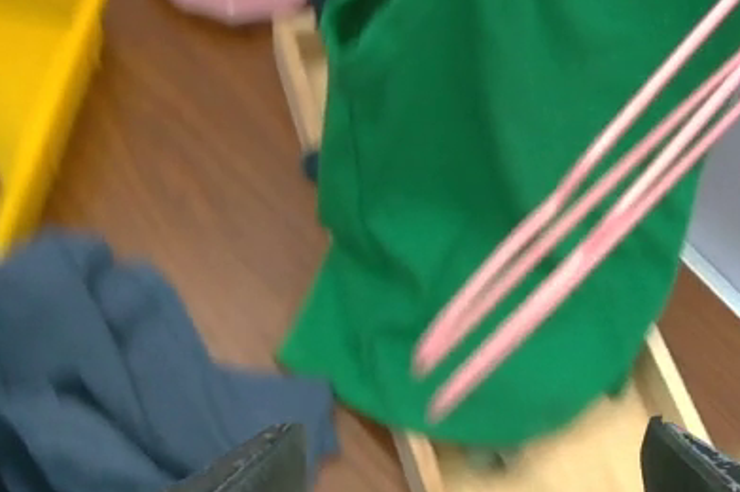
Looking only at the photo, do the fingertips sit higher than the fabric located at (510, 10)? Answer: no
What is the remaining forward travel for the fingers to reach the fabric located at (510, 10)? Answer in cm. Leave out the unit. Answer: 31.1
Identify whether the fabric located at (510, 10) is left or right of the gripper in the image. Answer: right
